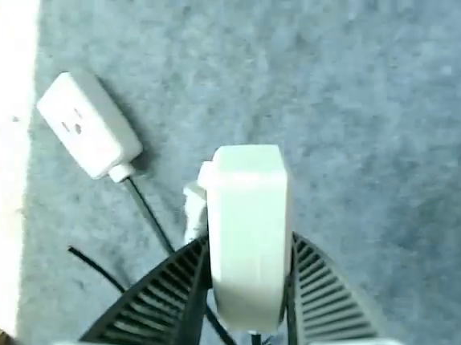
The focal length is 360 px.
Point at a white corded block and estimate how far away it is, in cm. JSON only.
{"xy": [246, 217], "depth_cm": 10.0}
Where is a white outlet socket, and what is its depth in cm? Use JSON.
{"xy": [89, 123], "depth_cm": 17.8}
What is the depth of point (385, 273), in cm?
16.4
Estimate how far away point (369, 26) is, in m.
0.141
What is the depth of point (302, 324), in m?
0.087
